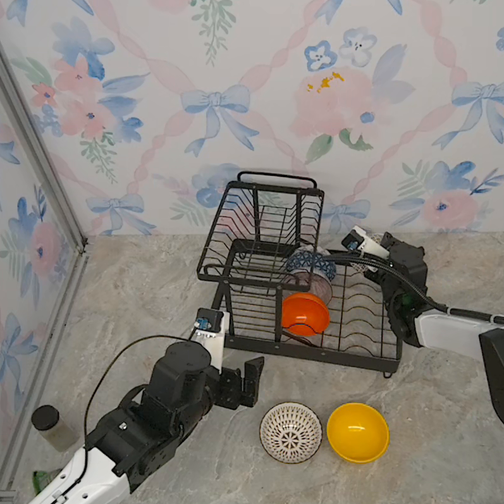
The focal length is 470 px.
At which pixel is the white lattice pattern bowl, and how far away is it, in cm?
(289, 429), 89.7 cm
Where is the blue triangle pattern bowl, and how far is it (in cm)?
(313, 258), 111.2 cm
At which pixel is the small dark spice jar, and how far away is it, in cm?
(45, 417), 81.6 cm
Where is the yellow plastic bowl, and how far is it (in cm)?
(358, 433), 86.9 cm
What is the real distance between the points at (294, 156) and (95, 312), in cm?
57.8
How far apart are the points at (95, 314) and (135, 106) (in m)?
0.464
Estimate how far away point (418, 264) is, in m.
0.781
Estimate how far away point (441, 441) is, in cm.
90.0
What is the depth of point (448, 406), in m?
0.945
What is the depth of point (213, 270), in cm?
83.1
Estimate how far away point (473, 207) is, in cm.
119.5
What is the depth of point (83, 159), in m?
1.078
